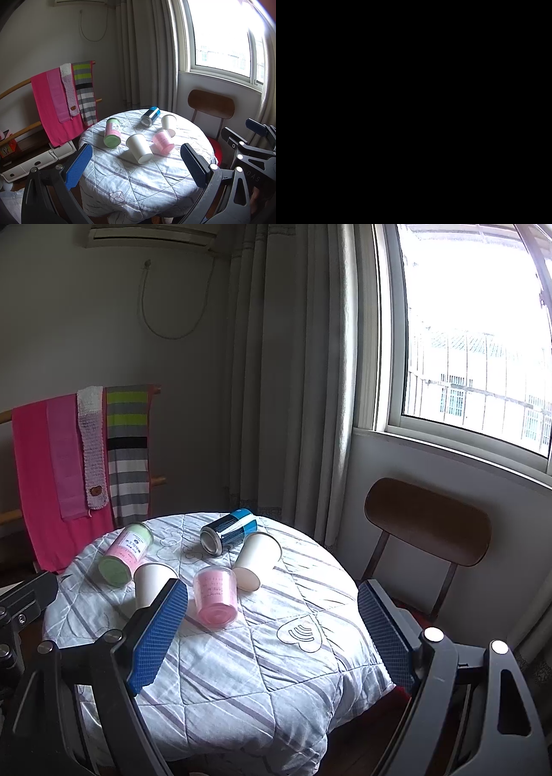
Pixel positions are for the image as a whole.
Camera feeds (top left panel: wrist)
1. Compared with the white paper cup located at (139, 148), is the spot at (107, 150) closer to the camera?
No.
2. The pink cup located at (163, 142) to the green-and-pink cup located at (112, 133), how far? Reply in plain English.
0.179 m or so.
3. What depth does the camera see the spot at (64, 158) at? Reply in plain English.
Around 1.024 m.
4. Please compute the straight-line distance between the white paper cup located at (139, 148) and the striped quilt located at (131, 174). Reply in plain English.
It comes to 0.084 m.
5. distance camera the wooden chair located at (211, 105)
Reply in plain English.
It's roughly 0.710 m from the lens.
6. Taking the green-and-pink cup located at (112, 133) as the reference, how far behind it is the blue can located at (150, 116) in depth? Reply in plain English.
0.114 m farther.
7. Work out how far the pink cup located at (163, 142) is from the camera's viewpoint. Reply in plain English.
I'd say 0.329 m.
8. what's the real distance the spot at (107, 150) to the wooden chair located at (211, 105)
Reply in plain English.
approx 0.827 m
